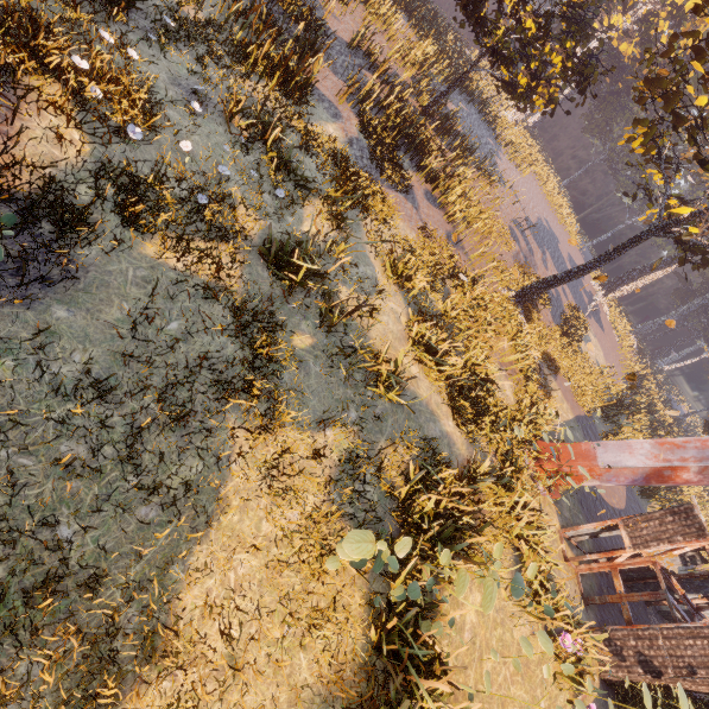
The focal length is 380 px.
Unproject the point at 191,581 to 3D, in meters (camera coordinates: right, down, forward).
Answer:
(-2.08, 2.90, 4.98)

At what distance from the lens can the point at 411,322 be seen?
10840 millimetres

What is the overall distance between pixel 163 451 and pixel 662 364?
283ft

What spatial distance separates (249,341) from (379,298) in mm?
4745

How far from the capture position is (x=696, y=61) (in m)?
12.0

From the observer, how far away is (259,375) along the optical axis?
22.5 ft

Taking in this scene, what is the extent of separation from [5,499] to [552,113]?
998 inches

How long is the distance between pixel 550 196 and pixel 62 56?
44419 mm

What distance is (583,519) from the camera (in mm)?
15386

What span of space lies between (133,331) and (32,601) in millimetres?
3551

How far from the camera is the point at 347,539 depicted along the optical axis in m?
4.78

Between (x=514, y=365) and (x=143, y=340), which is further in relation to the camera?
(x=514, y=365)

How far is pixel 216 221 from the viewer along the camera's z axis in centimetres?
808

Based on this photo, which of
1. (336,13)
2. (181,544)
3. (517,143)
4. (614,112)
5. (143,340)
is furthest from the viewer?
(614,112)

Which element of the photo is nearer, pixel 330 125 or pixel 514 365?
pixel 330 125

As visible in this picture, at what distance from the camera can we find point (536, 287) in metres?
19.0

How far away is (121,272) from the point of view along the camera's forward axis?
6287 mm

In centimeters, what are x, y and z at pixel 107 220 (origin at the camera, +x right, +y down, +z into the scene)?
(-401, -219, 622)

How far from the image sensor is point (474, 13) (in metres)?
15.0

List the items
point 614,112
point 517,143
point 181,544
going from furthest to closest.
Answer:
point 614,112, point 517,143, point 181,544

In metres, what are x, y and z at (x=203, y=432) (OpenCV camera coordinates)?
(-2.38, 1.23, 6.10)

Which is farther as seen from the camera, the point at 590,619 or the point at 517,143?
the point at 517,143

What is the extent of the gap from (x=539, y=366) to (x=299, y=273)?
44.8 ft
